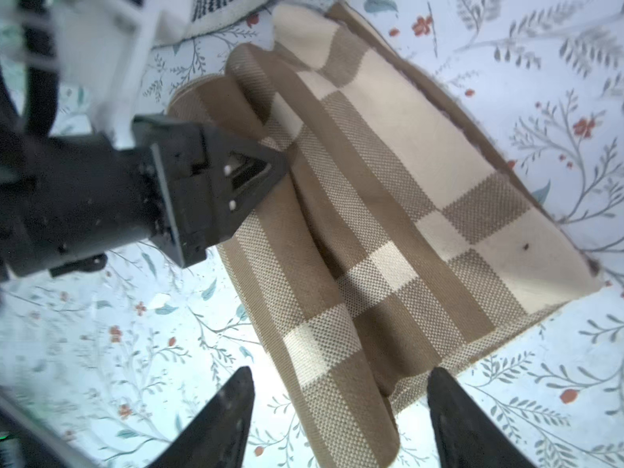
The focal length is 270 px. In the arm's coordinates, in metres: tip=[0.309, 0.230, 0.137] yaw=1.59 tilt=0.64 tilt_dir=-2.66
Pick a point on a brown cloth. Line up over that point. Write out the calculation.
Brown cloth: at (396, 261)
Where the gripper would land: (389, 320)
Gap right in the picture ≈ 0.006 m
Gap up in the picture ≈ 0.041 m
Picture right, in the arm's axes = (cos(yaw), sin(yaw)) = (cos(1.59), sin(1.59)) = (-0.019, 1.000)
Picture up, in the arm's axes = (-sin(yaw), cos(yaw)) = (-1.000, -0.019)
Move = gap right * picture right + gap up * picture up = 0.006 * (-0.019, 1.000) + 0.041 * (-1.000, -0.019) = (-0.041, 0.005) m
Target = tip + move = (0.309, 0.230) + (-0.041, 0.005) = (0.268, 0.235) m
Length of the move = sqrt((-0.041)^2 + 0.005^2) = 0.041 m
Lined up before the move (within 0.02 m)? 0.041 >= 0.02, so no
